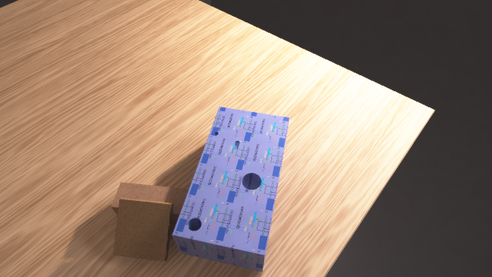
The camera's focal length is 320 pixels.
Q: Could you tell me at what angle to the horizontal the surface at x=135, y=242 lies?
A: 32 degrees
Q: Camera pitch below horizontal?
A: 52 degrees
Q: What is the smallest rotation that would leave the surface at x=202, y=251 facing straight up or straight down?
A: 90 degrees
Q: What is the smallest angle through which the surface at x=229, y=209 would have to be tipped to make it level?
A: 0 degrees
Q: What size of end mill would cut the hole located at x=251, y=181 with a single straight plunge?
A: 3 centimetres
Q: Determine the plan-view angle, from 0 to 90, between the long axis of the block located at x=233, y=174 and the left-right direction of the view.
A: 78 degrees
